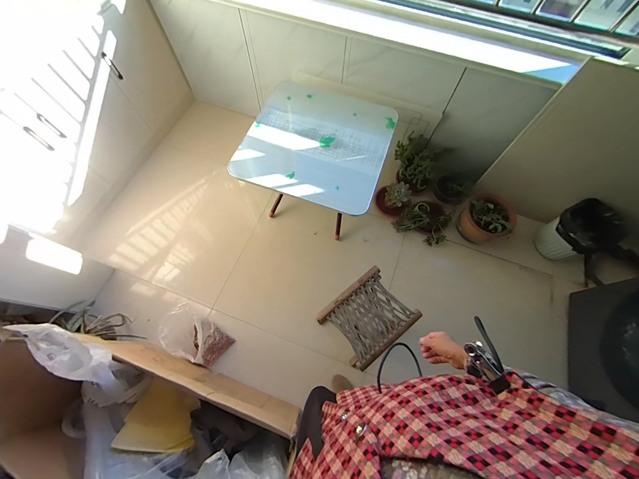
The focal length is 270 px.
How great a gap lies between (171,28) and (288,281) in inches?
62.58

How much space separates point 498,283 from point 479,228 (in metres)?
0.36

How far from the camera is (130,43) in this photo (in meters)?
1.39

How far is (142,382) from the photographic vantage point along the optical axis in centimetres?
102.6

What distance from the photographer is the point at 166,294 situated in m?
1.73

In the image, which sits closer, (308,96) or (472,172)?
(308,96)

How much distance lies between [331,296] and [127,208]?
1394 mm

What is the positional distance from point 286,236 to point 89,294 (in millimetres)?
1012

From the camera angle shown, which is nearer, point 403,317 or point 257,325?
point 403,317

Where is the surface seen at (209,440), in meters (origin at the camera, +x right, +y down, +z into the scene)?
(-0.331, 0.604, 0.814)

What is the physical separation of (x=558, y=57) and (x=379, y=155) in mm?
941

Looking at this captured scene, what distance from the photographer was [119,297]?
138.3cm

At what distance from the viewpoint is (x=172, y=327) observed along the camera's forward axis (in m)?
1.08

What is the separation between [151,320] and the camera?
1346 millimetres

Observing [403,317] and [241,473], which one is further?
[403,317]

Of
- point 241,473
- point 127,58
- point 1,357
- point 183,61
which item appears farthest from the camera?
point 183,61

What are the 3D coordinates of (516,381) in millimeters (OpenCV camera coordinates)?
(200, 144, 274)

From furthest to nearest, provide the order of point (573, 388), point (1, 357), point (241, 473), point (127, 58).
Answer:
point (127, 58), point (573, 388), point (1, 357), point (241, 473)

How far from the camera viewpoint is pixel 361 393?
53.3cm

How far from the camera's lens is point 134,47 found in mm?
1418

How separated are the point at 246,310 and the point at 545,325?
5.259 feet

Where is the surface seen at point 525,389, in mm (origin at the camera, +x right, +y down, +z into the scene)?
(200, 146, 263)

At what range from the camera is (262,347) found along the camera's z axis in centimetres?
132.1
